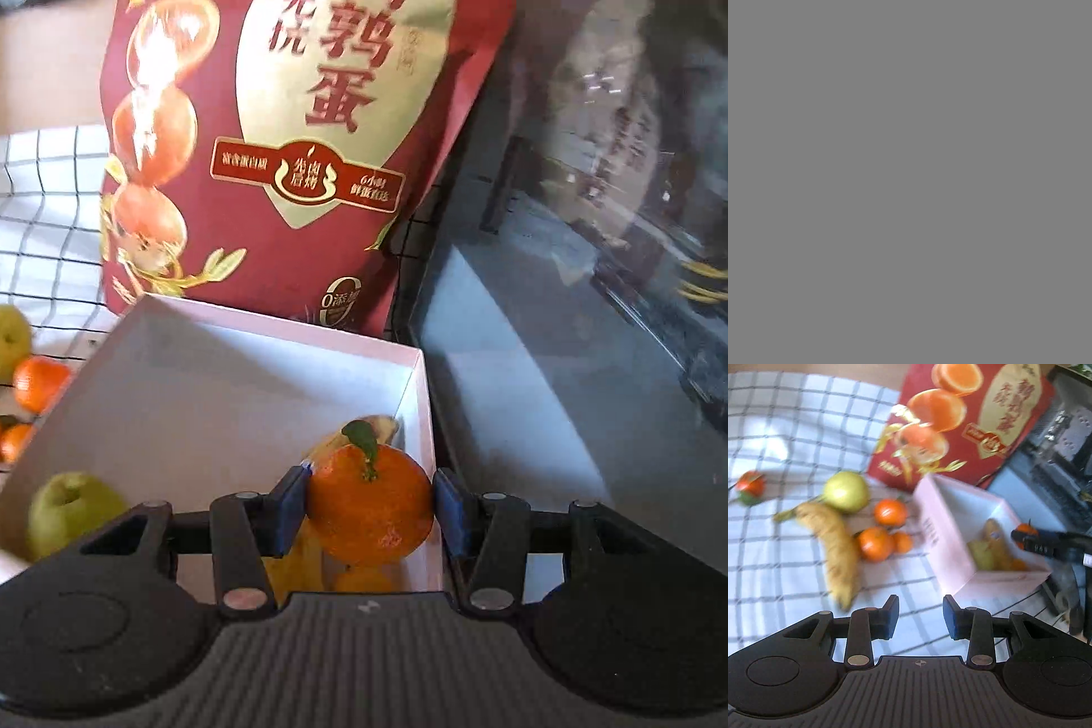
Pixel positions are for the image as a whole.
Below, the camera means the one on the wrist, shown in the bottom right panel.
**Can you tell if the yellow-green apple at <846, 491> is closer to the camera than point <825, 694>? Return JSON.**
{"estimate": false}

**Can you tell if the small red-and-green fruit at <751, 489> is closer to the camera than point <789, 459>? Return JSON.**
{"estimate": true}

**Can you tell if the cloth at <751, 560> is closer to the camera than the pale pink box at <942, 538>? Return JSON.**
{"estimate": true}

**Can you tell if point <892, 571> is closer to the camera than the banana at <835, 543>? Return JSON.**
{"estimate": false}

